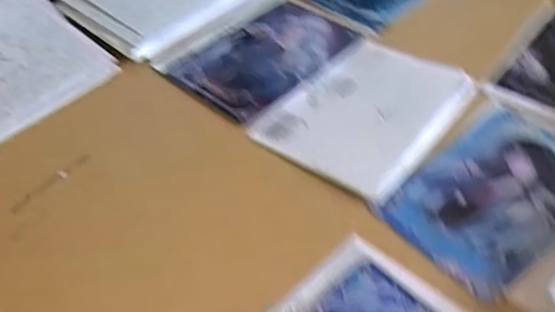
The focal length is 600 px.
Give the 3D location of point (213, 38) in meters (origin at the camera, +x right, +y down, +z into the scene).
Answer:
(-0.066, -0.120, 0.615)

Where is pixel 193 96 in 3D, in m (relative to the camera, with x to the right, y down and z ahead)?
(-0.077, -0.055, 0.550)

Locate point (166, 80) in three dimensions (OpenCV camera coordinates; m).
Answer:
(-0.105, -0.071, 0.566)

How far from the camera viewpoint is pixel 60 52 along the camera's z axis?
561 mm

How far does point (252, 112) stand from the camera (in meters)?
0.525

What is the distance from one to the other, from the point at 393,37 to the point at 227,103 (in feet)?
0.697

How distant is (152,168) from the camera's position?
49.5 centimetres

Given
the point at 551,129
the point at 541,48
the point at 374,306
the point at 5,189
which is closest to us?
the point at 374,306

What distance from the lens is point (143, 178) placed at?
49.0cm

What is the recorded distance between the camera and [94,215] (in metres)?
0.460

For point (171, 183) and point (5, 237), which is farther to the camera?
point (171, 183)

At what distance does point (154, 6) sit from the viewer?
61.7 centimetres

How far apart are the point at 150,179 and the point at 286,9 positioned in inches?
9.91

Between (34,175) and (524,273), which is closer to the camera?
(524,273)

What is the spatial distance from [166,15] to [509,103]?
34.0 centimetres

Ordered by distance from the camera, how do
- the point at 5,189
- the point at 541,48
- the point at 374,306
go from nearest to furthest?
the point at 374,306 → the point at 5,189 → the point at 541,48

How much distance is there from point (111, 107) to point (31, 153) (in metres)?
0.082

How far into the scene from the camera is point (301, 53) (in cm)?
57.8

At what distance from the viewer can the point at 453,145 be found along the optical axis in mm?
501

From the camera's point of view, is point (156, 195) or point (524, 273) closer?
point (524, 273)

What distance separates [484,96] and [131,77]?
324 mm

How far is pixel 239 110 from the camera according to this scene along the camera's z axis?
0.526 metres

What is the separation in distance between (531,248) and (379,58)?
0.226 meters
